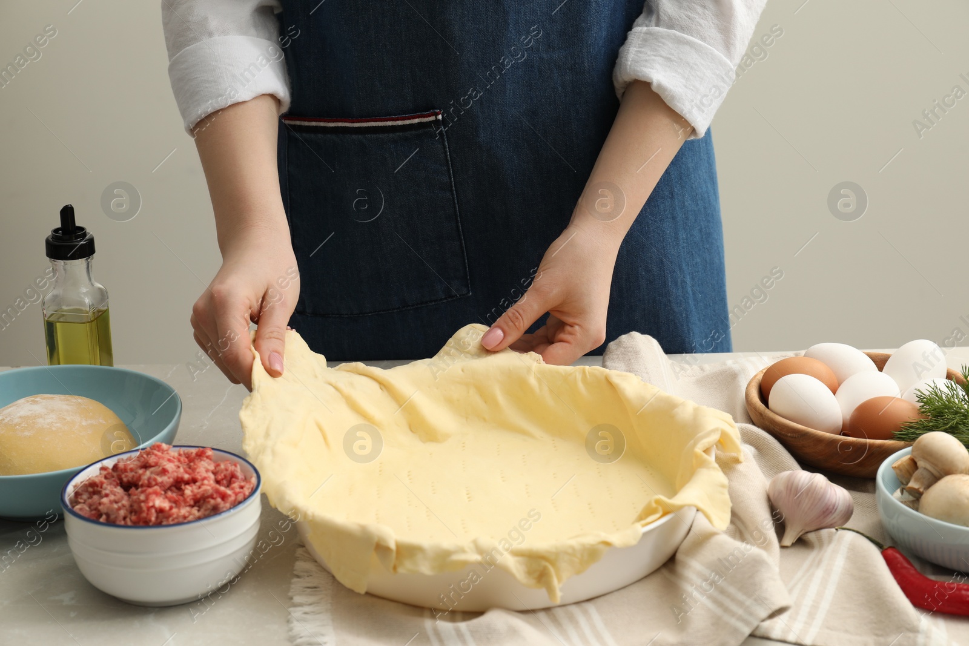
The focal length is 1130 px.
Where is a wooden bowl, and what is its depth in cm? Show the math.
Pixel: (823, 442)
Endpoints: (751, 418), (910, 445)
Size in the image = √((910 − 751)² + (445 − 418)²) = 161 px
Real size ≈ 12.5 cm
Depth = focal length × real size / size in the image = 1130 × 12.5 / 161 = 87.7 cm
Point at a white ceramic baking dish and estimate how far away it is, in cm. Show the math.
Pixel: (521, 595)
Endpoints: (326, 568), (677, 548)
Size in the image = √((677 − 326)² + (568 − 548)²) = 352 px
Real size ≈ 22.9 cm
Depth = focal length × real size / size in the image = 1130 × 22.9 / 352 = 73.5 cm
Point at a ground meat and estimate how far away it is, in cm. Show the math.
Pixel: (163, 487)
Endpoints: (70, 500), (254, 477)
Size in the image = √((254 − 70)² + (500 − 477)²) = 185 px
Real size ≈ 11.9 cm
Depth = focal length × real size / size in the image = 1130 × 11.9 / 185 = 72.7 cm
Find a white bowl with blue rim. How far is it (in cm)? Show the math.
Pixel: (164, 545)
Endpoints: (71, 551), (255, 539)
Size in the image = √((255 − 71)² + (551 − 539)²) = 184 px
Real size ≈ 11.7 cm
Depth = focal length × real size / size in the image = 1130 × 11.7 / 184 = 71.9 cm
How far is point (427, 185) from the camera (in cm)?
111.1
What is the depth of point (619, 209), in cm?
101.0
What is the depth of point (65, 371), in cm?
94.7
